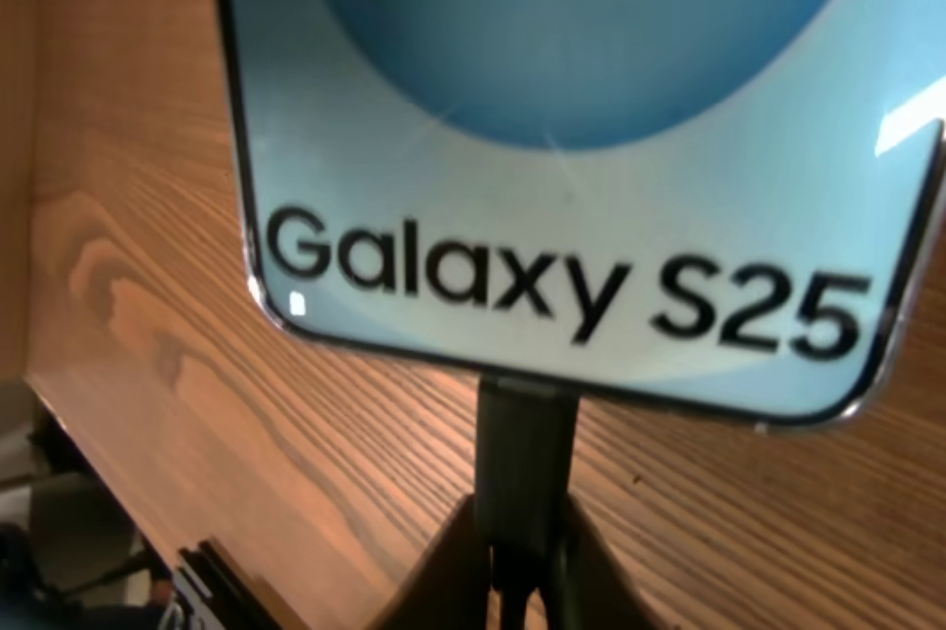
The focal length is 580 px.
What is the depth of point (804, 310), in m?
0.055
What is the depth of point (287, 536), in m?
0.336
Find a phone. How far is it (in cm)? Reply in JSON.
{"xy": [594, 187], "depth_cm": 5.6}
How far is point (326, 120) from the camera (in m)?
0.061
